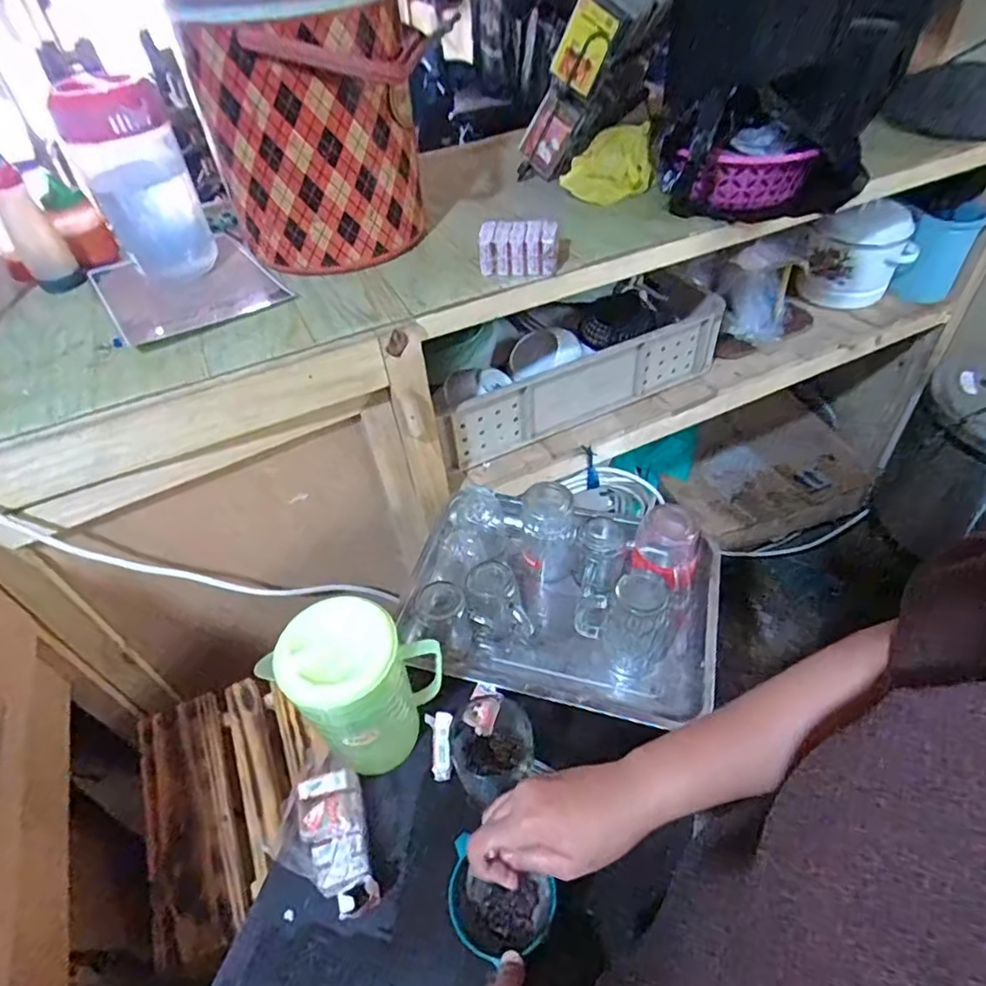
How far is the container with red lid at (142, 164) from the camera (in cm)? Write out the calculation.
Edges: (92, 75), (170, 279)
Real span ≈ 29.9 cm
Span in the image = √((170 − 92)² + (279 − 75)²) = 218 px
Focal length ≈ 600 px
Distance from the camera = focal length × real span ÷ span in the image = 600 × 29.9 ÷ 218 = 82.3 cm
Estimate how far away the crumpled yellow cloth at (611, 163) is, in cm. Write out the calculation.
Edges: (558, 179), (652, 178)
Real span ≈ 15.3 cm
Span in the image = √((652 − 558)² + (179 − 178)²) = 94 px
Distance from the camera = focal length × real span ÷ span in the image = 600 × 15.3 ÷ 94 = 97.7 cm
